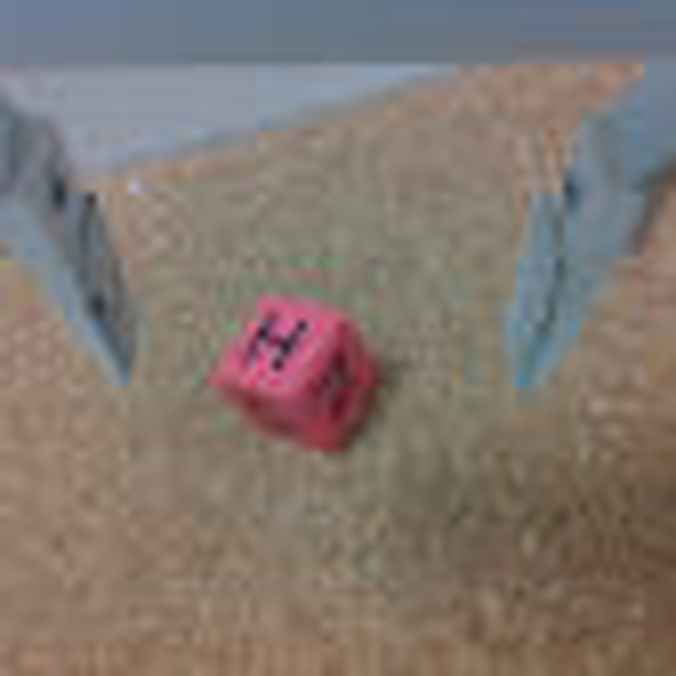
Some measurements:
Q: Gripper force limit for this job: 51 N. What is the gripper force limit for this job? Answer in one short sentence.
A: The gripper force limit is 51 N.
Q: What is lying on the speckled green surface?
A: The speckled surface is tan, not green; a block is on it.
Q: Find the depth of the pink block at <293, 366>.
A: 26.0 centimeters
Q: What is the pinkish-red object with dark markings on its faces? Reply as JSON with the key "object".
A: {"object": "block"}
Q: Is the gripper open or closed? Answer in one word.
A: Open
